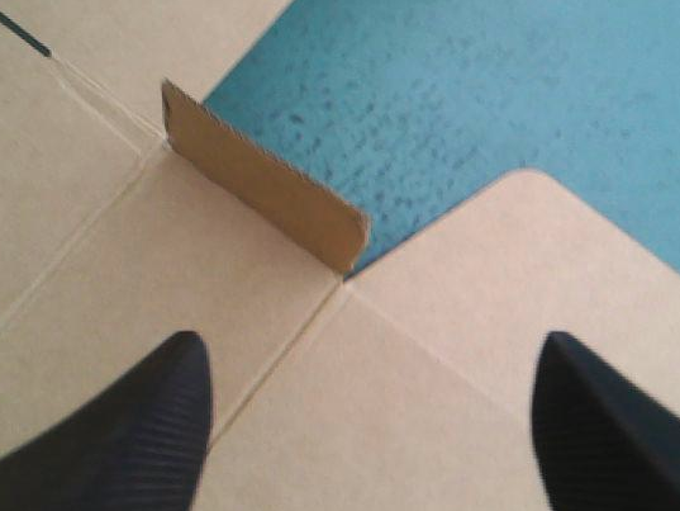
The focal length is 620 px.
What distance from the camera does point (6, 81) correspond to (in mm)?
268

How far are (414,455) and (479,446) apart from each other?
0.098 feet

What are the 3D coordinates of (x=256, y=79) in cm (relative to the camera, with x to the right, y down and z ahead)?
(-3.8, -7.9, 28.0)

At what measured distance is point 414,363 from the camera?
0.936 feet

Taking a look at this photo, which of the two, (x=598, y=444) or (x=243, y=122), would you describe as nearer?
(x=598, y=444)

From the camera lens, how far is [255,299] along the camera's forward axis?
27.8cm

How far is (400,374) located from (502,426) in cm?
5.2

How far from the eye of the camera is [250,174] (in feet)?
0.78

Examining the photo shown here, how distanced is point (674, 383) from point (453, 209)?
0.436 ft

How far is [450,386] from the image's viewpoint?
0.29 m

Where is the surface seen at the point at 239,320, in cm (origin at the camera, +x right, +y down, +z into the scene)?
(-4.3, 2.8, 27.7)

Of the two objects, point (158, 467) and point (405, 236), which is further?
point (405, 236)

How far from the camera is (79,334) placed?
0.27 metres

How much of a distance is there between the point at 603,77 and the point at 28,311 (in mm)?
280

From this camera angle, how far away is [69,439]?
0.09 m

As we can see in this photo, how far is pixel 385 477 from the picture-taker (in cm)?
28.4

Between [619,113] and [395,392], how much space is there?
0.560 ft

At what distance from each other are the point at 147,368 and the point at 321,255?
169mm

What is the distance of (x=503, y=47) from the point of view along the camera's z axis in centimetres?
29.1

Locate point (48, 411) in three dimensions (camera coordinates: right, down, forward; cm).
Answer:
(-12.0, 6.4, 27.0)

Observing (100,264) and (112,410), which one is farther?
(100,264)
